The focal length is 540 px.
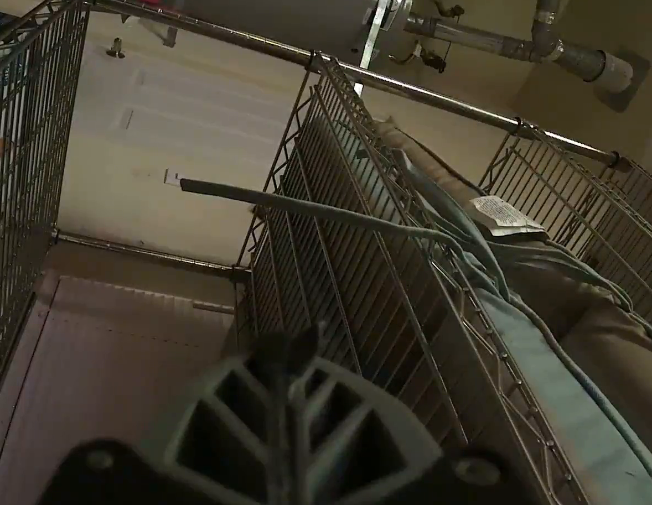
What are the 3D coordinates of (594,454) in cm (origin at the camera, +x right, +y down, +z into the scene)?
(15.1, 11.4, 29.8)

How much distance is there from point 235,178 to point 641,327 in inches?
46.43

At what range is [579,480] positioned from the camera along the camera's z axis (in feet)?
0.860

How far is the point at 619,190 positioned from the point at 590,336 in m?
0.669

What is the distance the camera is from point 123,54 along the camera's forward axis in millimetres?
1889

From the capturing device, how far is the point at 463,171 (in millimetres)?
2121

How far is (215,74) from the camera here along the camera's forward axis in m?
2.068

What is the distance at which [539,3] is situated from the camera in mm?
2315

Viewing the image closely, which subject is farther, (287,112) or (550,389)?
(287,112)

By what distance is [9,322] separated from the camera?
805 millimetres

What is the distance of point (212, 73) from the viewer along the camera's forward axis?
2061 mm

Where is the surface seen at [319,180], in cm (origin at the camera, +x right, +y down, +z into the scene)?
(-0.7, -9.6, 71.2)

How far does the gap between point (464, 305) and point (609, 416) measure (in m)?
0.113

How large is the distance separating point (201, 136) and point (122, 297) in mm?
709

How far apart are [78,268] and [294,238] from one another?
0.569m

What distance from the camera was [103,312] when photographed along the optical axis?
103.3cm

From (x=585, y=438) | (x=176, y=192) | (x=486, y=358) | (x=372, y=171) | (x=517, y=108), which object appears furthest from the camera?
(x=517, y=108)

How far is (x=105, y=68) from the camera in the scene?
5.775ft

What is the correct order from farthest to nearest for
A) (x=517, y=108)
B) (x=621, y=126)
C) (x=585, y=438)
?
(x=517, y=108) > (x=621, y=126) > (x=585, y=438)

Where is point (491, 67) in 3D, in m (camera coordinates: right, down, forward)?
(0.992, -1.085, 3.102)

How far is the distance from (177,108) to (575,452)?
1.669m

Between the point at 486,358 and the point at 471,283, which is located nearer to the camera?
the point at 486,358

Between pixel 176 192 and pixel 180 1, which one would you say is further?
pixel 180 1
